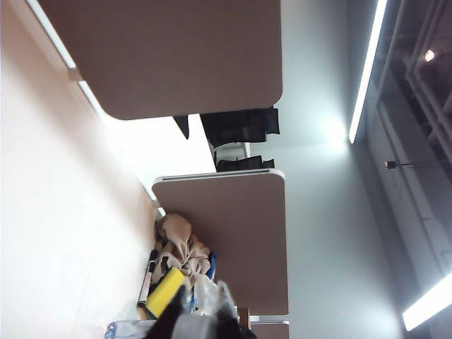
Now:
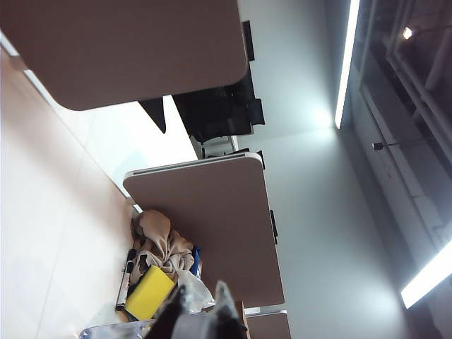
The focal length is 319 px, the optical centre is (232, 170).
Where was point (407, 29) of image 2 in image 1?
[429, 51]
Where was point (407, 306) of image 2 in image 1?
[408, 329]
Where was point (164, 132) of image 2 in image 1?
[187, 138]
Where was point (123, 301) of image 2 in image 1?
[145, 298]
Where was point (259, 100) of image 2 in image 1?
[276, 110]
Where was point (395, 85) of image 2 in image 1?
[412, 105]
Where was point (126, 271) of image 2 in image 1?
[148, 270]
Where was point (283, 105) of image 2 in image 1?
[298, 116]
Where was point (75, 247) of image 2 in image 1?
[109, 245]
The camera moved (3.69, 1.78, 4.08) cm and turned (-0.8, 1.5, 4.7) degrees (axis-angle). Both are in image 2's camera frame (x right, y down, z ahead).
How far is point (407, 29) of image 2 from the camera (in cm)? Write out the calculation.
In image 1: (429, 51)
Lens distortion: small
Corrected for the turn = (429, 51) rotated by (0.8, -1.5, -4.7) degrees = (408, 32)
Shift in y = 32 - 29 = 3 px, too small to triangulate
Depth by eye ≈ 298.6 cm
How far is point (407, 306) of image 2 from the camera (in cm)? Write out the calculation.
In image 1: (408, 329)
Lens distortion: small
Corrected for the turn = (408, 329) rotated by (0.8, -1.5, -4.7) degrees = (408, 307)
Shift in x = 408 - 407 = 1 px, too small to triangulate
Depth by eye ≈ 423.3 cm
